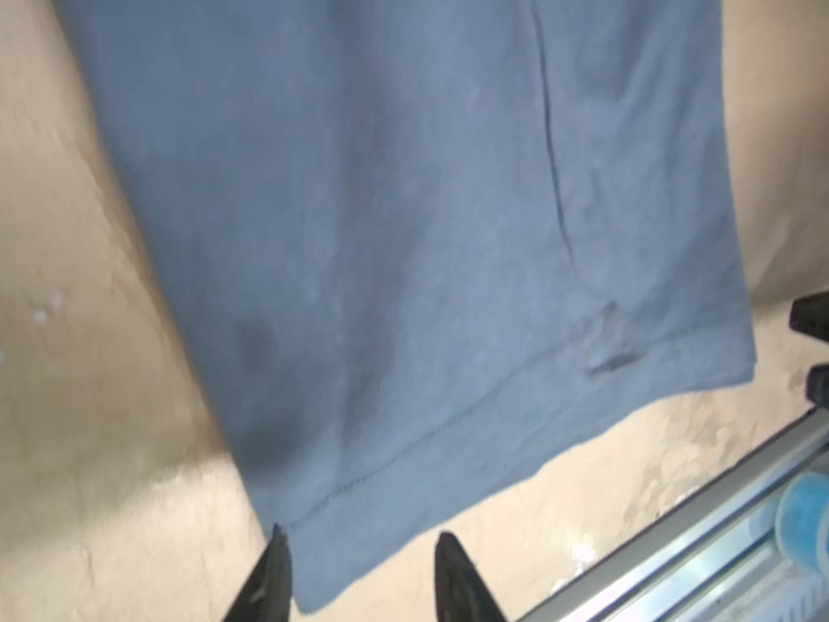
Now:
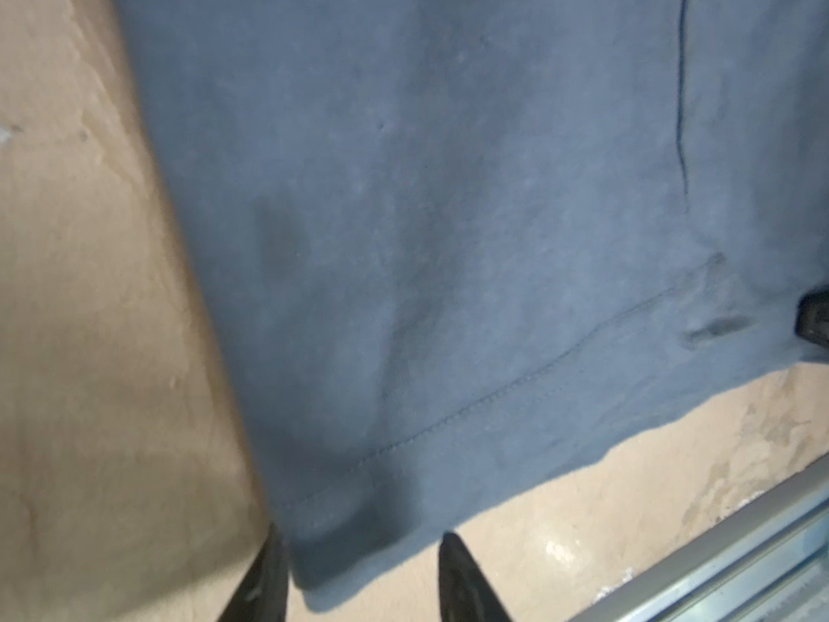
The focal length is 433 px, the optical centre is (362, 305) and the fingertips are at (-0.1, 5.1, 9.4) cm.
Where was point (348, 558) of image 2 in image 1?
[329, 570]
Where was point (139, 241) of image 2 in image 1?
[155, 354]
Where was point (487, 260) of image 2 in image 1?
[412, 338]
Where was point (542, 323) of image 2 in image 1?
[463, 377]
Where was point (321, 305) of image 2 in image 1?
[289, 384]
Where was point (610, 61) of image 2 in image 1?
[495, 181]
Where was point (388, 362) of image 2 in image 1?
[345, 420]
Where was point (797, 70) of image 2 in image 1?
[661, 152]
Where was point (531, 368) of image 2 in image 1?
[458, 411]
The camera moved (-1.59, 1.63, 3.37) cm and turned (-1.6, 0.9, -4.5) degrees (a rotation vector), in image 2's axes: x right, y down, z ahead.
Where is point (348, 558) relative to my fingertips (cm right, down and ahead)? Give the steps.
Match in image 1: (329, 570)
Lens distortion: small
With the camera's turn undone = (329, 570) rotated by (1.6, -0.9, 4.5) degrees = (303, 550)
Parallax in x = 303 − 348 = -45 px
Pixels from centre = 303 − 362 = -59 px
Depth = (focal length × move right − pixels from centre × move ahead) ÷ parallax = (433 × (-1.59) − (-59) × 3.37) ÷ (-45) = (-688.47 − (-198.83)) ÷ (-45) = -489.64 ÷ (-45) = 10.9 cm
Right of the camera ≈ -0.4 cm
Down from the camera ≈ 6.0 cm
From the fingertips = (right, down, depth) − fingertips = (-0.4, 6.0, 10.9) − (-0.1, 5.1, 9.4) = (-0.3, 0.9, 1.5) cm
Between the fingers? maybe
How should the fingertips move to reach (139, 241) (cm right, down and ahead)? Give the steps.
Match in image 1: (155, 354)
Lens distortion: small, but non-square pixels can throw off triangulation
Depth by eye ≈ 8.3 cm
Right of the camera = (x − centre x) × depth ÷ focal length = (139 − 362) × 8.3 ÷ 433 = -4.3 cm
Down from the camera = (y − centre y) × depth ÷ focal length = (241 − 305) × 8.3 ÷ 433 = -1.2 cm
From the fingertips = (right, down, depth) − fingertips = (-4.3, -1.2, 8.3) − (-0.1, 5.1, 9.4) = (-4.2, -6.3, -1.1) cm
Between the fingers? no
